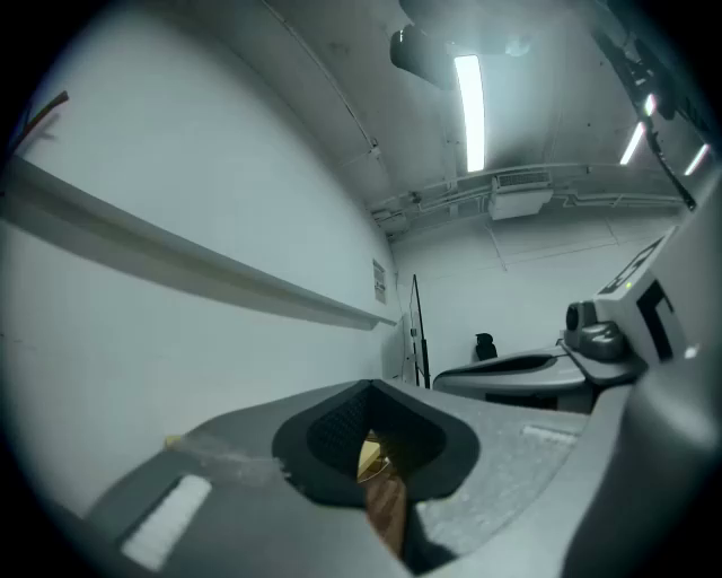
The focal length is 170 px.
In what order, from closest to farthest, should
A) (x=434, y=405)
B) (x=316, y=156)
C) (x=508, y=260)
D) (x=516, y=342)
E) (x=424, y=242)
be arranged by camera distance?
(x=434, y=405), (x=316, y=156), (x=516, y=342), (x=508, y=260), (x=424, y=242)

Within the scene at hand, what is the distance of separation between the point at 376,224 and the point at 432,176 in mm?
1122

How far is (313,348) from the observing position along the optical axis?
1.156 meters

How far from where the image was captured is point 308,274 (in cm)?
104.6

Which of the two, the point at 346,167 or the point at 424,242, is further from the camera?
the point at 424,242

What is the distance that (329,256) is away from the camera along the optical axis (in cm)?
131.1

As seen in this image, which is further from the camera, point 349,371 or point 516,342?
point 516,342

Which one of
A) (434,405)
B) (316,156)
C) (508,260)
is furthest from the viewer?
(508,260)

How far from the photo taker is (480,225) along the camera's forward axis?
2.516 meters

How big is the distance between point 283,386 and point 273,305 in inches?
19.04

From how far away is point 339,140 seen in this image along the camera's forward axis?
4.959 feet

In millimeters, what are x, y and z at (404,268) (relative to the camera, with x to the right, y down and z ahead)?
(724, -411, 2975)

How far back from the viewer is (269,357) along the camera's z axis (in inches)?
32.95

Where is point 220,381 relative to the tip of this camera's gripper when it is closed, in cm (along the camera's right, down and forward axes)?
(-64.6, 34.7, 46.3)

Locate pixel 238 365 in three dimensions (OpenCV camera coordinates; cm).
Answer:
(-60.2, 35.7, 67.4)

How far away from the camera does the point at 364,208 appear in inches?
93.15

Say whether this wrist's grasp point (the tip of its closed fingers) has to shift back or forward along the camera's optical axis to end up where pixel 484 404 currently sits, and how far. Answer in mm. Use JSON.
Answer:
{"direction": "back", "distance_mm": 49}

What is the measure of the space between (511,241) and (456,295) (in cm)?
132.3

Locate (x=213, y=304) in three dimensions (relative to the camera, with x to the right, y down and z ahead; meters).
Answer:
(-0.687, 0.060, 0.632)

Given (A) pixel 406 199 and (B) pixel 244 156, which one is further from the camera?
(A) pixel 406 199

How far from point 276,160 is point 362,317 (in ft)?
5.509

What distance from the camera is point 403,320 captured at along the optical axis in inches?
105.78

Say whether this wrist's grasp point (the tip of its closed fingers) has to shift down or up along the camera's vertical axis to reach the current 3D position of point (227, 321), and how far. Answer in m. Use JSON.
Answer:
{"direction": "down", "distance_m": 0.090}

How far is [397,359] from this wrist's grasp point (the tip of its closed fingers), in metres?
2.509

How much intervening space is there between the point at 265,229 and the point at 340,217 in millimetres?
947

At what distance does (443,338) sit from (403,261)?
1.498 m

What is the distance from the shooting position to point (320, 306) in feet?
4.380
